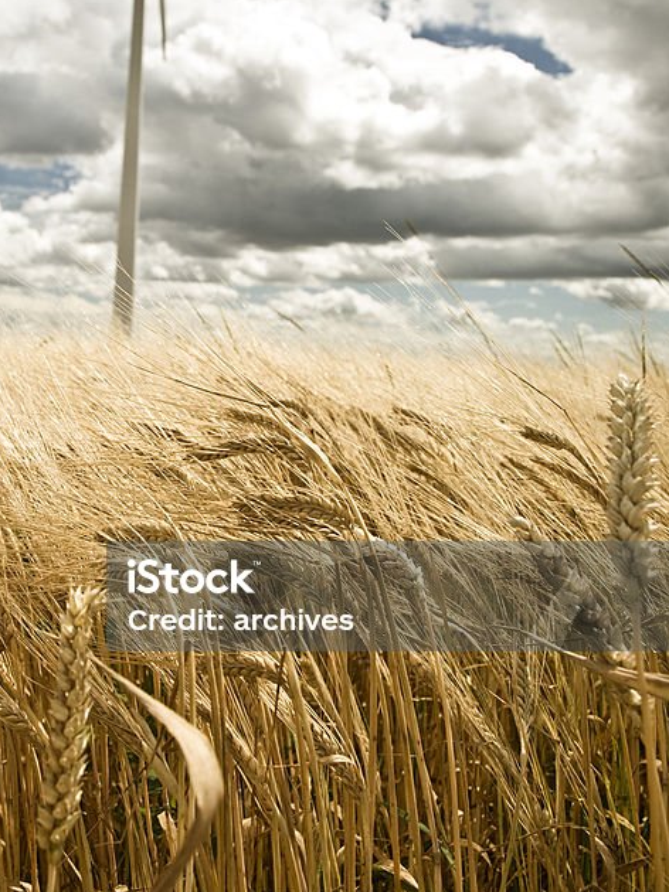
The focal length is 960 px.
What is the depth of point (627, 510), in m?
0.42
